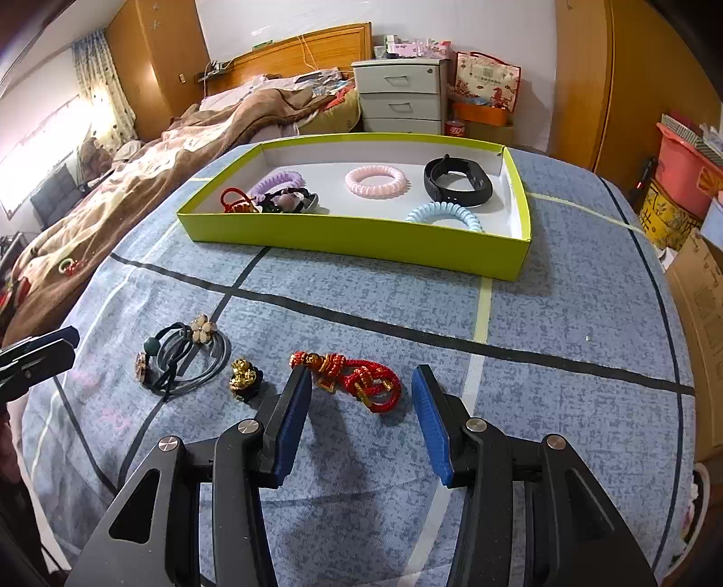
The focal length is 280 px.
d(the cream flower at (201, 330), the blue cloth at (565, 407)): 19.5 centimeters
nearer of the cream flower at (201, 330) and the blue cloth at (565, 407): the blue cloth
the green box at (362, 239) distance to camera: 16.1 centimeters
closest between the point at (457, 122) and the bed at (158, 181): the bed at (158, 181)
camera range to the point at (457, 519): 8.0 centimeters
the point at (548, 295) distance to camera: 13.7 centimeters
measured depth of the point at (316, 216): 15.6 centimeters
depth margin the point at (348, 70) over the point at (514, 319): 104.1 centimeters
